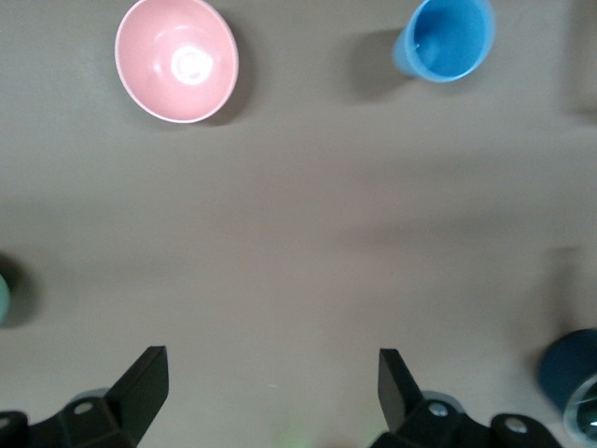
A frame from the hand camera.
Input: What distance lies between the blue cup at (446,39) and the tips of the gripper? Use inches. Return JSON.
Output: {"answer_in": 16.8}
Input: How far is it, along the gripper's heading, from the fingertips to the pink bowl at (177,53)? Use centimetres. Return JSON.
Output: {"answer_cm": 31.7}
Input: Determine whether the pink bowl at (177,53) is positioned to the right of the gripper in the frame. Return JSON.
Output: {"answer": false}
